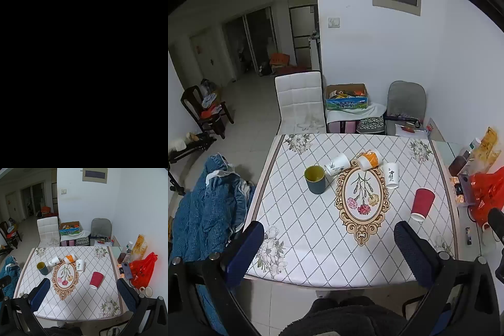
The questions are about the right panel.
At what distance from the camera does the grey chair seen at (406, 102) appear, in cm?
Roughly 128 centimeters.
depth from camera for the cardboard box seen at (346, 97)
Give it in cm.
120 centimeters.
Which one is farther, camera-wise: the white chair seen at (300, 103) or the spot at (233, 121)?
I think the spot at (233, 121).
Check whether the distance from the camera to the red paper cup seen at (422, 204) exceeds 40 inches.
No
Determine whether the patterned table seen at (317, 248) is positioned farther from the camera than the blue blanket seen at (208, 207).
No
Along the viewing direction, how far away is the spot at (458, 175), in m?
Around 0.59 meters.
